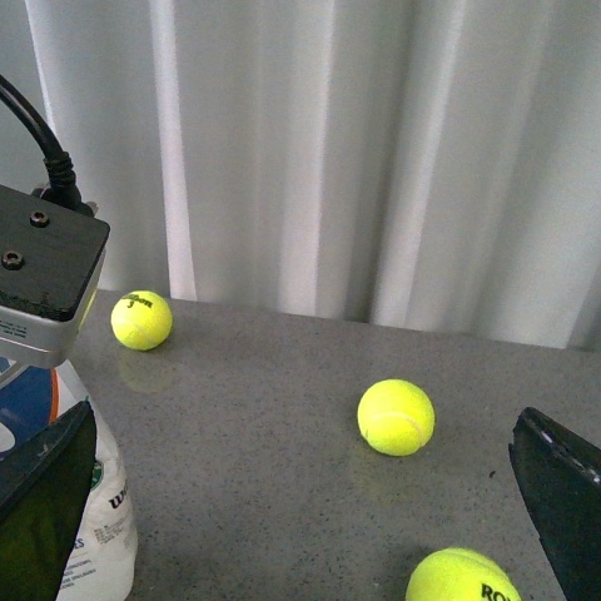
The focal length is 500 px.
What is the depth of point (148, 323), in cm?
56.2
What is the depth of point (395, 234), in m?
0.591
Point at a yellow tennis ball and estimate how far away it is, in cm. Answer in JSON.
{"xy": [395, 412], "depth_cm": 42.9}
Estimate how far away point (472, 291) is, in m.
0.637
